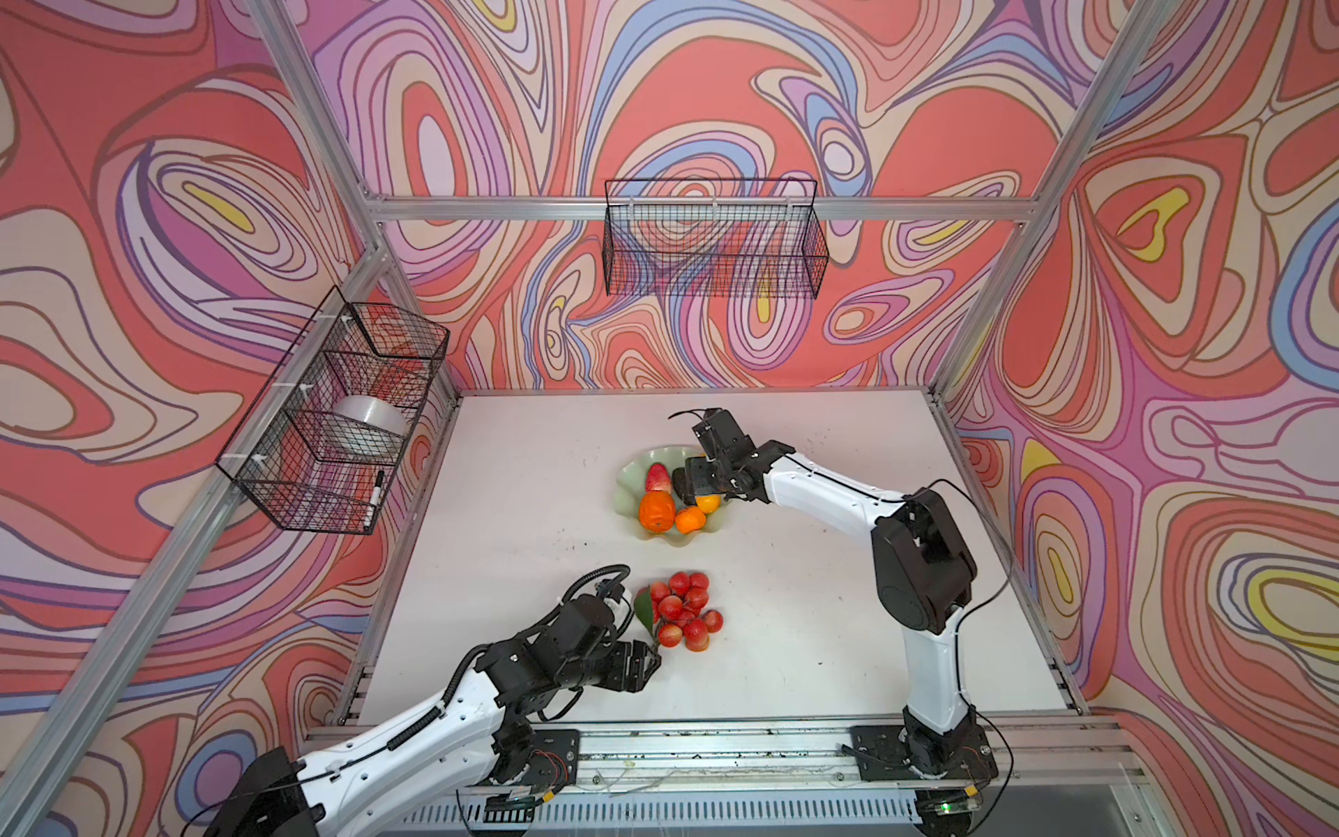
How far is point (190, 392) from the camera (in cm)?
59.4
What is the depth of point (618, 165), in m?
0.899
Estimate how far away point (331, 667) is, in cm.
83.0
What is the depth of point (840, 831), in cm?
69.4
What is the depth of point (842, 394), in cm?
127.1
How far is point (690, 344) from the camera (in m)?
1.182
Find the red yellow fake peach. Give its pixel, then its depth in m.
(657, 478), 1.019 m
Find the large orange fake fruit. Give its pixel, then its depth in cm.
(657, 508), 96.0 cm
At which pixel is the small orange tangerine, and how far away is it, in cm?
(687, 518), 95.7 cm
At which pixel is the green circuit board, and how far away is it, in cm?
(501, 807), 72.1 cm
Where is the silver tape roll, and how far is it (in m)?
(362, 417), 0.758 m
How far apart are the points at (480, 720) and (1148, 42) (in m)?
1.248
